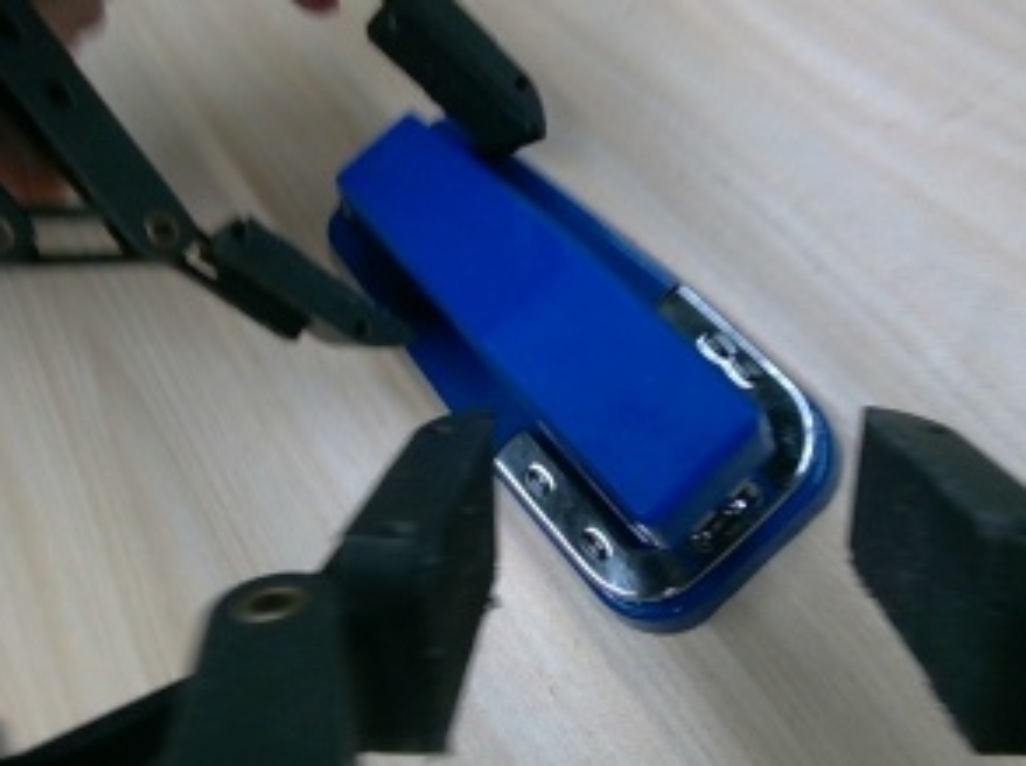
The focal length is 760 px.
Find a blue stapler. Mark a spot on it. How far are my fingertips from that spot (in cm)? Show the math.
Where the fingertips would meet: pixel (671, 463), depth ~ 11.2 cm
Blue stapler: pixel (667, 449), depth ~ 10.5 cm
Ahead = object depth - fingertip depth = 10.5 - 11.2 = -0.7 cm
Right of the fingertips ~ -0.1 cm
Down from the fingertips ~ -0.2 cm
Total distance = sqrt(ahead**2 + right**2 + down**2) = sqrt((-0.7)**2 + (-0.1)**2 + (-0.2)**2) = 0.7 cm
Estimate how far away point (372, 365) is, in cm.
18.8
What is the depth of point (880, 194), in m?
0.17
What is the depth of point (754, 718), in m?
0.14
